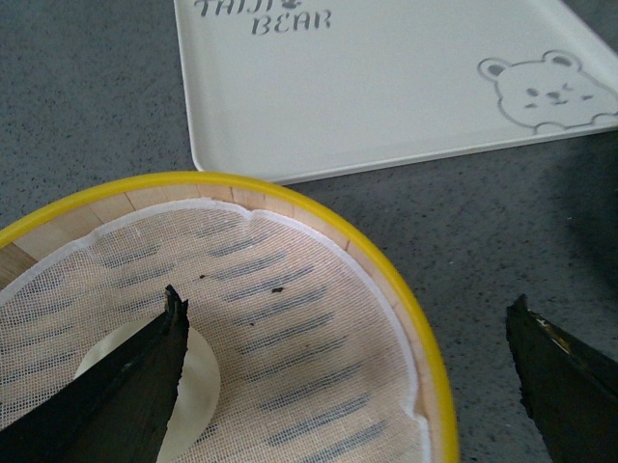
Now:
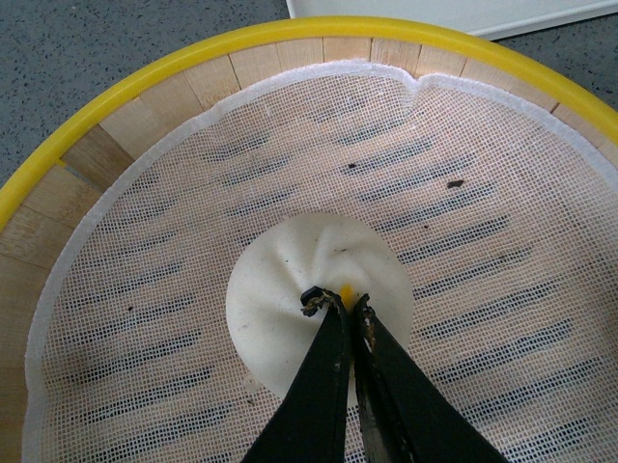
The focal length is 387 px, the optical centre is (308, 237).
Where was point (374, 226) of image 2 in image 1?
[213, 324]
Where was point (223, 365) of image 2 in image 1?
hidden
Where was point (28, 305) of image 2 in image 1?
out of view
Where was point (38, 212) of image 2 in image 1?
out of view
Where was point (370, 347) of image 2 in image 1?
on the gripper
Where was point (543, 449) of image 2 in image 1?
out of view
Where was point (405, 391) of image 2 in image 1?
on the gripper
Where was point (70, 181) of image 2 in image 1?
out of view
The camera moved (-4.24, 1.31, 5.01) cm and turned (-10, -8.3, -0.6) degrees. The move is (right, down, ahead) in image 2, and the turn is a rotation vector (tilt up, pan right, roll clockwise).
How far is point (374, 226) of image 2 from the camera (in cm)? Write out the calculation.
Match in image 1: (213, 324)
Lens distortion: small
Without the rotation = (213, 324) rotated by (10, 8.3, 0.6) degrees = (272, 253)
Disparity in x = 272 - 374 = -102 px
Pixels from centre = 272 - 308 = -36 px
Depth = (focal length × move right - pixels from centre × move ahead) / disparity = (387 × (-4.24) - (-36) × 5.01) / (-102) = (-1640.88 - (-180.36)) / (-102) = -1460.52 / (-102) = 14.3 cm
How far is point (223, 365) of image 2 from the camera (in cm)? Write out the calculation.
Match in image 1: hidden, so can't triangulate
Estimated depth ≈ 13.0 cm
